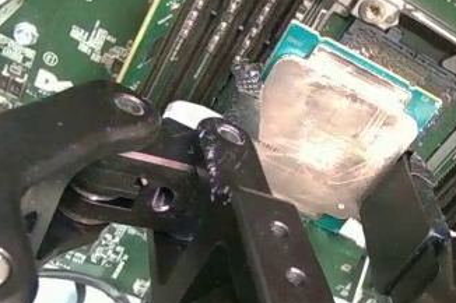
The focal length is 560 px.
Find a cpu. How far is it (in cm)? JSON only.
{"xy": [333, 120], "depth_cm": 14.0}
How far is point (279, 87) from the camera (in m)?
0.136
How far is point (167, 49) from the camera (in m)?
0.192
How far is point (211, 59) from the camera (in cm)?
19.5
